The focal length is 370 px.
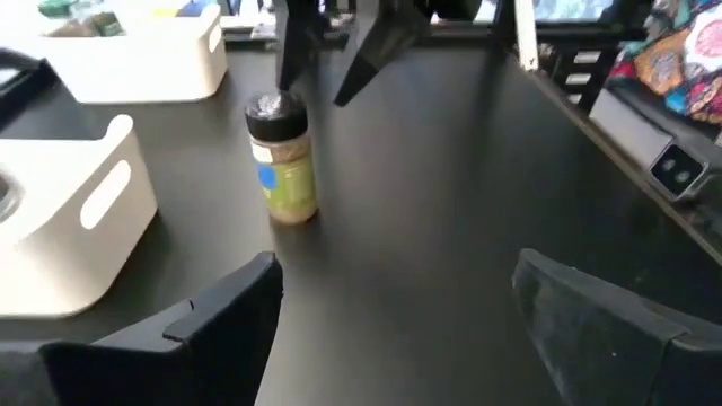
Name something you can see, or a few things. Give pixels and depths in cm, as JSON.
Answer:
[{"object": "jar", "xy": [282, 158], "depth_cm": 26.9}]

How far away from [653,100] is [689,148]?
2.413 metres

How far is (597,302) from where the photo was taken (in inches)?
2.82

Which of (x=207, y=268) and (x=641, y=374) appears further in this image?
(x=207, y=268)

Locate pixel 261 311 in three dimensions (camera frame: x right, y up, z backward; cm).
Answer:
(-2.5, -2.5, -8.6)

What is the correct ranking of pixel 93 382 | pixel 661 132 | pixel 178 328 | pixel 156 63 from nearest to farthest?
pixel 93 382, pixel 178 328, pixel 156 63, pixel 661 132

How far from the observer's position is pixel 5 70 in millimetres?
503

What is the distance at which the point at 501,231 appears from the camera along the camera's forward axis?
319 millimetres

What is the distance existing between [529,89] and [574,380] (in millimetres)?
530

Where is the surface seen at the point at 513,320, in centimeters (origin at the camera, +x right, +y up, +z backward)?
(10.5, -8.1, -25.6)

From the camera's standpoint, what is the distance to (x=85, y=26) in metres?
0.426

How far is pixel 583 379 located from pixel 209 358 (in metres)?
0.076

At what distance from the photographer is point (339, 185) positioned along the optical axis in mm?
362

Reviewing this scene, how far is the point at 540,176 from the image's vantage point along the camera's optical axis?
377 mm

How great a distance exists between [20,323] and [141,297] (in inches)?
3.01

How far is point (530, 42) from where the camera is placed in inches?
23.25

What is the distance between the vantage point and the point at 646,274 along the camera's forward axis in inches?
11.25

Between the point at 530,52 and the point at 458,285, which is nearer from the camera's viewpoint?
the point at 458,285
